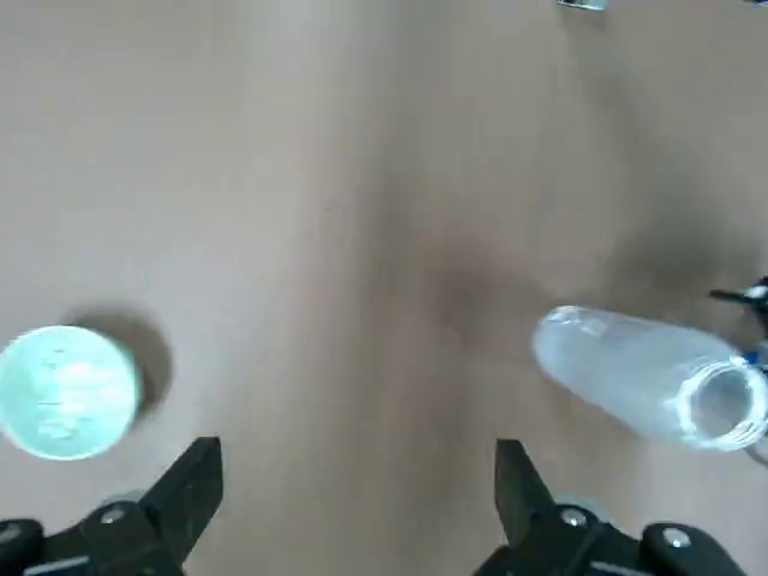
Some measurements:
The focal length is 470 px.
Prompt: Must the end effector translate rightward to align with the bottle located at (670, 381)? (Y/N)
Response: Y

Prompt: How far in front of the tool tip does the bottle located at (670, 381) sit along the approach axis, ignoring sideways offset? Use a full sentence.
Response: Along where the gripper points, the separation between its tips and the bottle located at (670, 381) is 14.5 cm.

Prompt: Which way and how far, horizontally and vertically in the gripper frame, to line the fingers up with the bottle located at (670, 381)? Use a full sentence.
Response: The in-plane displacement from the gripper axis to the bottle located at (670, 381) amounts to 19.0 cm to the right and 2.3 cm down.

